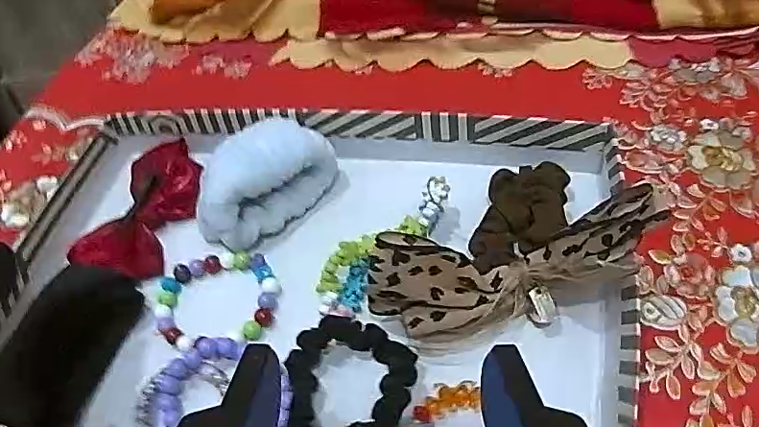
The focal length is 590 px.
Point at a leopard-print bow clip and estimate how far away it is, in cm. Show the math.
Position in the image: (426, 283)
Endpoints: (369, 297), (635, 245)
Apparent size = √((635 − 369)² + (297 − 245)²) = 271 px
Physical size ≈ 12.0 cm
Depth = focal length × physical size ÷ apparent size = 590 × 12.0 ÷ 271 = 26.1 cm
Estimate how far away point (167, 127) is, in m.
0.382
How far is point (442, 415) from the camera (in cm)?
24.5
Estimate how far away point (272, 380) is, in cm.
11.5
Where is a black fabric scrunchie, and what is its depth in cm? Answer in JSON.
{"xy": [346, 330], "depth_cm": 27.0}
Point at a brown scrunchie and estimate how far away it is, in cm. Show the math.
Position in the image: (528, 204)
Endpoints: (475, 230), (567, 185)
Apparent size = √((567 − 475)² + (230 − 185)²) = 102 px
Physical size ≈ 5.3 cm
Depth = focal length × physical size ÷ apparent size = 590 × 5.3 ÷ 102 = 30.7 cm
